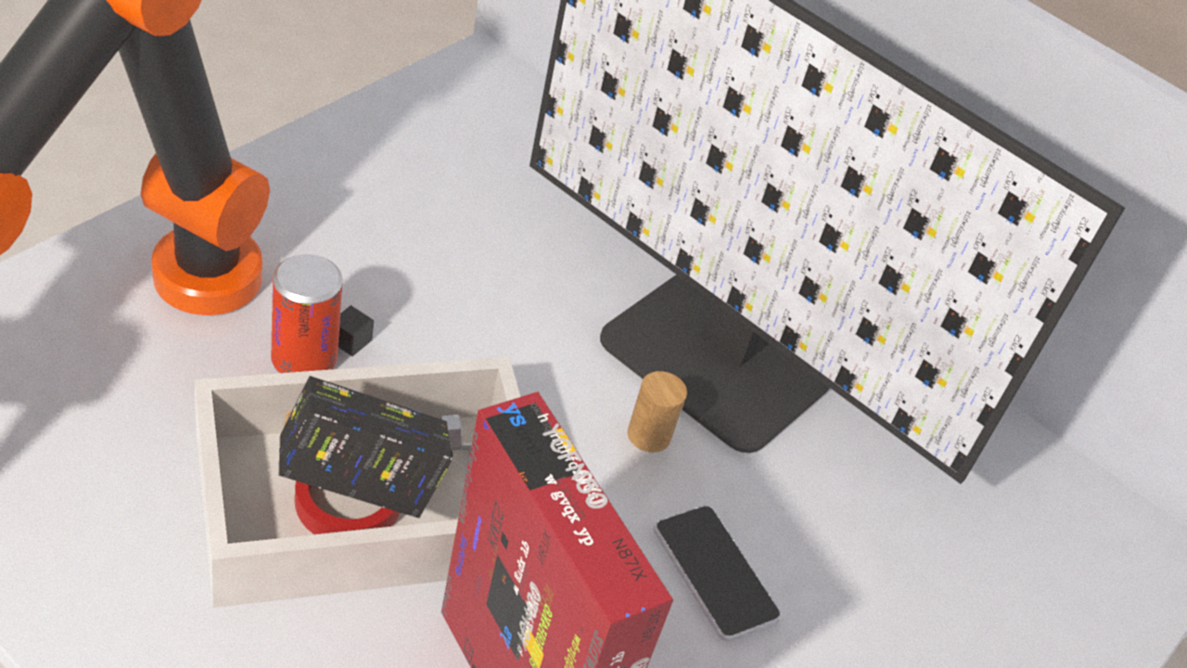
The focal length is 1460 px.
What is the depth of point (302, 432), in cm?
123.8
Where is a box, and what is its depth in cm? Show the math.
Location: (363, 447)
Edges: (287, 423), (443, 475)
Apparent size = √((443 − 287)² + (475 − 423)²) = 164 px
True size ≈ 14.2 cm
Depth = focal length × true size ÷ apparent size = 1460 × 14.2 ÷ 164 = 126.4 cm
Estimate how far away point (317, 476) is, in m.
1.26
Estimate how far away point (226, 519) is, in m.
1.34
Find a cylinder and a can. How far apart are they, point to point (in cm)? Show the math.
Cylinder: at (657, 411), depth ≈ 143.7 cm
Can: at (305, 314), depth ≈ 139.0 cm
Offset in the image plane ≈ 35.0 cm
Depth offset = 143.7 − 139.0 = 4.7 cm
Total distance = √(offset in the image plane² + depth offset²) = √(35.0² + 4.7²) = 35.3 cm
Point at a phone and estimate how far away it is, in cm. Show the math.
Location: (717, 572)
Edges: (681, 513), (754, 631)
Apparent size = √((754 − 681)² + (631 − 513)²) = 139 px
True size ≈ 13.8 cm
Depth = focal length × true size ÷ apparent size = 1460 × 13.8 ÷ 139 = 144.9 cm
